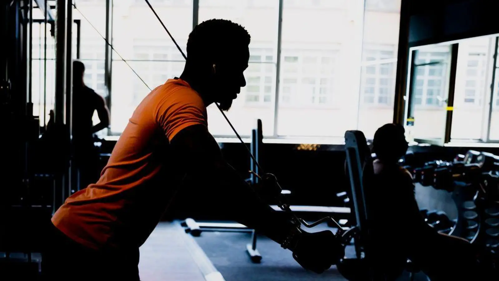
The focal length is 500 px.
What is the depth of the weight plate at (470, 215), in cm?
478.5
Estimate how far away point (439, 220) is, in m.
4.031
